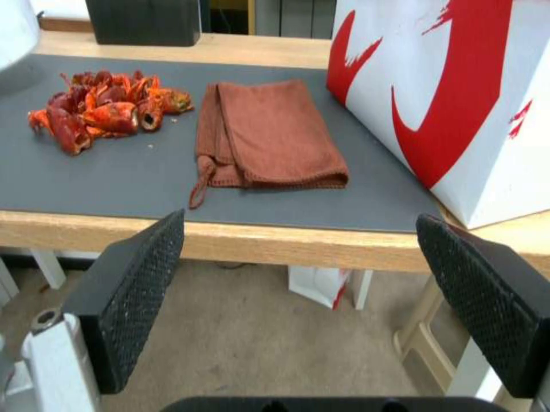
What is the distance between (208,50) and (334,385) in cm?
84.1

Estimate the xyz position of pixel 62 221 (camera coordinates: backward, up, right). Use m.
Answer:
(-0.228, -0.009, -0.174)

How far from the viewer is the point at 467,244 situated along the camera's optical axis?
0.312 ft

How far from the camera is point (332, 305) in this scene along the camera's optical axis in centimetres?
107.4

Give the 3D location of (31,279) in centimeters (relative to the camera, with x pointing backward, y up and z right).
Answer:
(-115.0, -22.7, -100.6)

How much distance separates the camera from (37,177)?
269 mm

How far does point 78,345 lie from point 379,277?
3.970ft

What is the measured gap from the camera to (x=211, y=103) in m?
0.35

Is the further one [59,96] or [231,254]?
[59,96]

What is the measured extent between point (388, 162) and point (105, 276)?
29.7 cm

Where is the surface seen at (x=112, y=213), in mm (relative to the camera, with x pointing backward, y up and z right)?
(-235, -4, -138)

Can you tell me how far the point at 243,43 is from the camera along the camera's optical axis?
707 millimetres

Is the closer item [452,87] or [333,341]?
[452,87]

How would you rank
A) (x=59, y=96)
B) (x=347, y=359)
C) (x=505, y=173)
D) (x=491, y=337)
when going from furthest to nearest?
(x=347, y=359) → (x=59, y=96) → (x=505, y=173) → (x=491, y=337)

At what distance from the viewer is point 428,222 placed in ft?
0.38

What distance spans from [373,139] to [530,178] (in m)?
0.16

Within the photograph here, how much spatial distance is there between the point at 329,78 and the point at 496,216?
277 mm

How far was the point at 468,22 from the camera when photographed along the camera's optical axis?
223mm

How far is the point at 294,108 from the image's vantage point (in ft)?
1.22

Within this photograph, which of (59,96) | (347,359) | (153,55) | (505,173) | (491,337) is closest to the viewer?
(491,337)

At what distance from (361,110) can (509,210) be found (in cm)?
18.6

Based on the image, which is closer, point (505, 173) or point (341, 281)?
point (505, 173)

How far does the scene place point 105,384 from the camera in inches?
2.94
